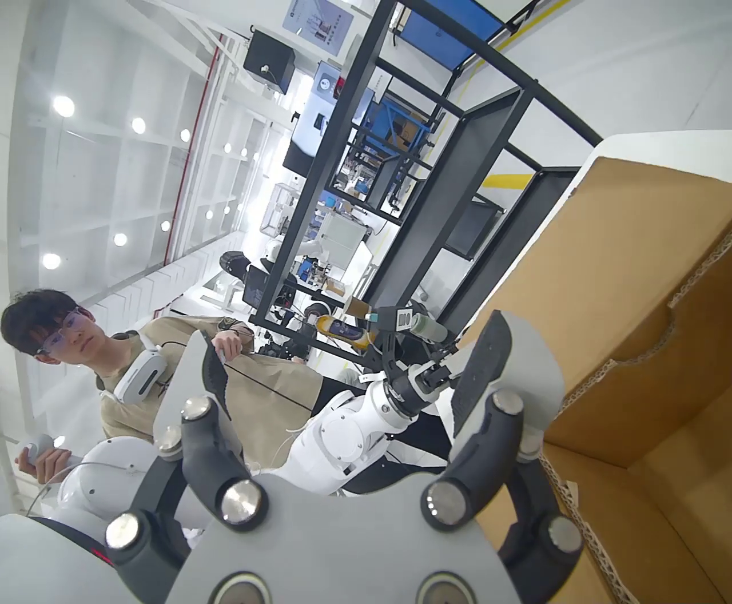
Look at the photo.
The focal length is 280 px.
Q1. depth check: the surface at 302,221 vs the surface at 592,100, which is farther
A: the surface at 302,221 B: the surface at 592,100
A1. B

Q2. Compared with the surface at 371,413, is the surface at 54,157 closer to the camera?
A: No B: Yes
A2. A

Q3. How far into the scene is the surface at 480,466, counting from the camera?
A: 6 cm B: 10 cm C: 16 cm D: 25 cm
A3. A

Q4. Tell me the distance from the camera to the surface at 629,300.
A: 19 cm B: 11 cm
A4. A

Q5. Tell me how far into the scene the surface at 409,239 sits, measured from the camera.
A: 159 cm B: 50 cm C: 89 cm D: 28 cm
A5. C

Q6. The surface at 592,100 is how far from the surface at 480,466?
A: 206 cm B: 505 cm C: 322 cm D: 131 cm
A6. A

